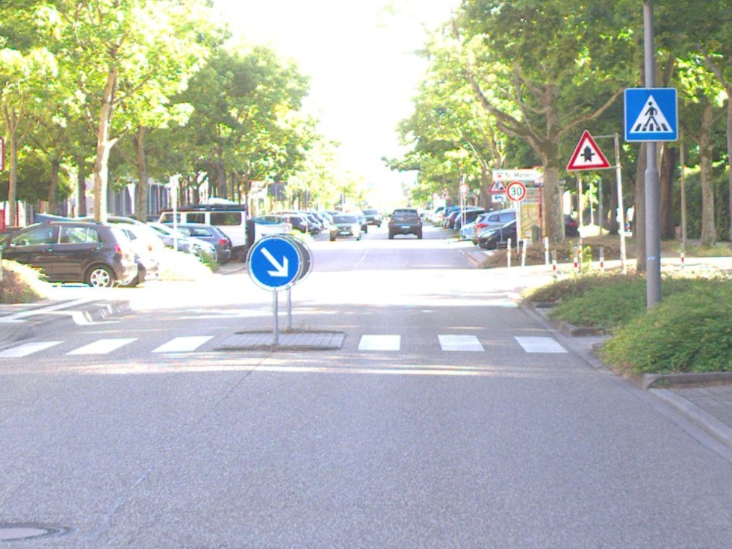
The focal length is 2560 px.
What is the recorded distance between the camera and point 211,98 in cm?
7735

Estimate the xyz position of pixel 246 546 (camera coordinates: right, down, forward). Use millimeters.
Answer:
(-547, 1241, 11791)

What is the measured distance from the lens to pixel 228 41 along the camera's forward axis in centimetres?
7399

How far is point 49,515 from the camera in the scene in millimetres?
13081

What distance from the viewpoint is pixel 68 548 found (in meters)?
11.7

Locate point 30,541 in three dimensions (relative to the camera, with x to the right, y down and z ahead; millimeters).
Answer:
(-1588, 1256, 12172)

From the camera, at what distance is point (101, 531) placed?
12.4m

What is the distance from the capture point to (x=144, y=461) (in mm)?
15713

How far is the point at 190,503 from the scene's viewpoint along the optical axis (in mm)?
13515

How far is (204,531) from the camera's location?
12.4 meters

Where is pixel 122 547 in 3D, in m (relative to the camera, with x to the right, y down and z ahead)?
(-1.11, 1.24, 11.68)

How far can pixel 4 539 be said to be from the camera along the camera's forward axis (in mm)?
12207
